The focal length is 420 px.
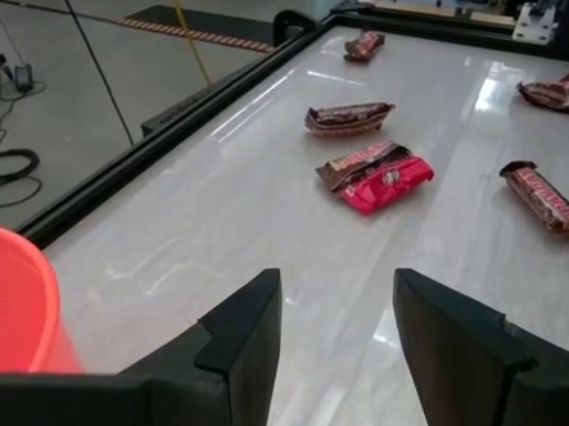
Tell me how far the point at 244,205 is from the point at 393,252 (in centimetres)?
13.6

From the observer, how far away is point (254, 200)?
0.376 metres

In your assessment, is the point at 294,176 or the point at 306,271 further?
the point at 294,176

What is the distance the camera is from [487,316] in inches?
2.99

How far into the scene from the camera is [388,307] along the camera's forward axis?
0.935 feet

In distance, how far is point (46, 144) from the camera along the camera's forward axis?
2.203 meters

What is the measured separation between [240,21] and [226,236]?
3.469 meters

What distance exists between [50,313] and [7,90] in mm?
3156

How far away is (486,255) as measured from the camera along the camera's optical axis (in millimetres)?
314

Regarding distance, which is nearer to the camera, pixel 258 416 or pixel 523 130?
pixel 258 416

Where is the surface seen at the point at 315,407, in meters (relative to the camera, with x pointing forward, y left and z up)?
(0.237, -0.018, -0.113)

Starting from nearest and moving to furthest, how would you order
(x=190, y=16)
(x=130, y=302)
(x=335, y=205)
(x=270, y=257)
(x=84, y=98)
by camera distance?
(x=130, y=302), (x=270, y=257), (x=335, y=205), (x=84, y=98), (x=190, y=16)

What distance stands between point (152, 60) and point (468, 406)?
10.603 feet

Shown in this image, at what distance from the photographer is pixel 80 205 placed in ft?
1.206

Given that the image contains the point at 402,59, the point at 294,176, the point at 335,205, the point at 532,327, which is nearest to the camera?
the point at 532,327

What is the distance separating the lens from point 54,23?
11.914ft

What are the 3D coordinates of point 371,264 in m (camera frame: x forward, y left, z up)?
(0.314, -0.067, -0.040)

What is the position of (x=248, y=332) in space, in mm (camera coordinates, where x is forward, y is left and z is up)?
(70, 6, -20)

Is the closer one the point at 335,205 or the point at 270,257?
the point at 270,257

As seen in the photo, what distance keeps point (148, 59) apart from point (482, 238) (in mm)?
3078

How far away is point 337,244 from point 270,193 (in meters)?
0.087

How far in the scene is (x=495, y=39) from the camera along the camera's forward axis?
61.9 centimetres

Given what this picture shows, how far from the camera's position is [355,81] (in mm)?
551
